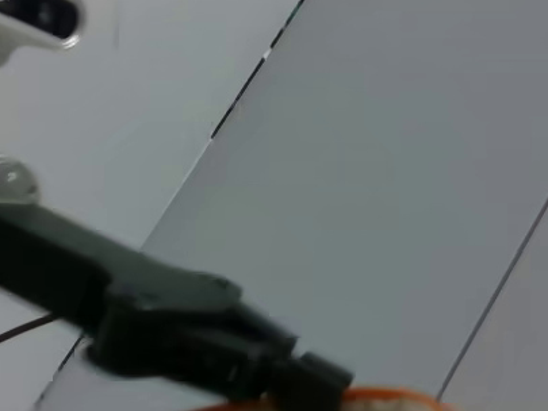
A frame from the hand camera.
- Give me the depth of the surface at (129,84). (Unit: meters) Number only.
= 0.912
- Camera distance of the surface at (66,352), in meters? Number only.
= 0.947
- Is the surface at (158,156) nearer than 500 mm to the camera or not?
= No
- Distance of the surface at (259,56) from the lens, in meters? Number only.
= 1.008
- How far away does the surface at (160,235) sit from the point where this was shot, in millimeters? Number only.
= 955
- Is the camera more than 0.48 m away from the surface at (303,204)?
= Yes
